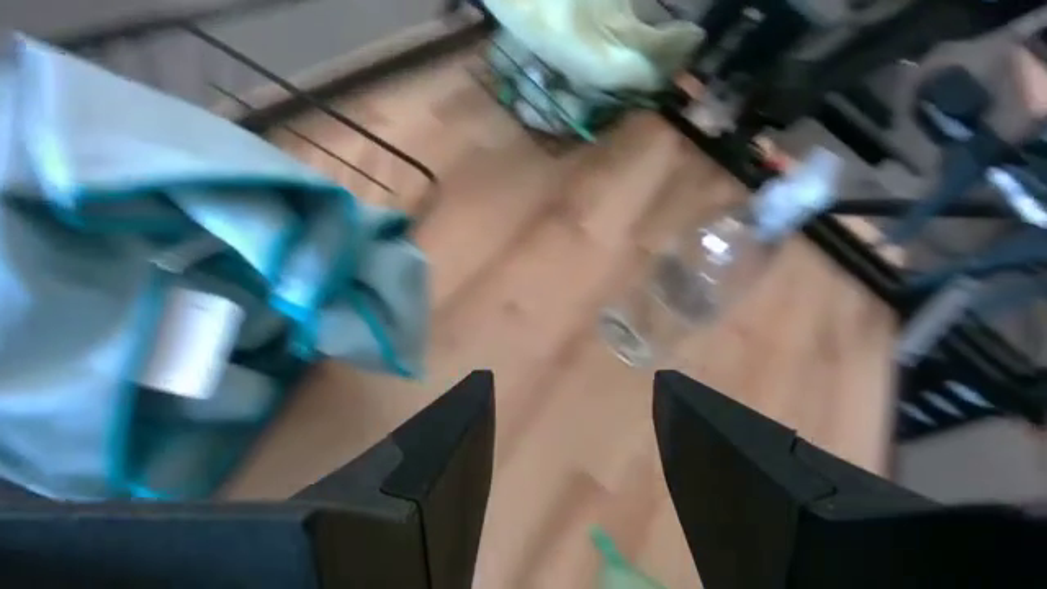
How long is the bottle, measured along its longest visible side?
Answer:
9.9 inches
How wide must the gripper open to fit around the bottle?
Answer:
2.5 inches
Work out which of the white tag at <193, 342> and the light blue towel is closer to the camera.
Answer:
The light blue towel
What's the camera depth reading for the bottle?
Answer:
16.6 inches
